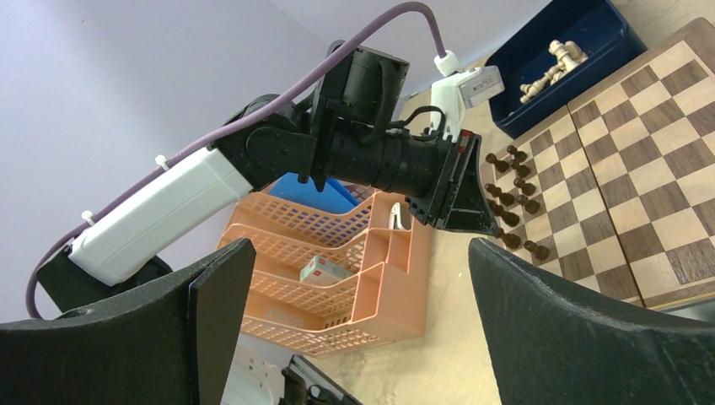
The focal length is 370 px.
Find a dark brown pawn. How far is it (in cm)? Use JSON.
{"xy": [527, 187], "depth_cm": 44.7}
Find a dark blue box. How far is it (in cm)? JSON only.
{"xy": [584, 21], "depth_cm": 54.0}
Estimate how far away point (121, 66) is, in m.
0.736
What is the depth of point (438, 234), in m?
0.606
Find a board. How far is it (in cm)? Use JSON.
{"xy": [569, 227], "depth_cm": 38.3}
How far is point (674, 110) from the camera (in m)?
0.345
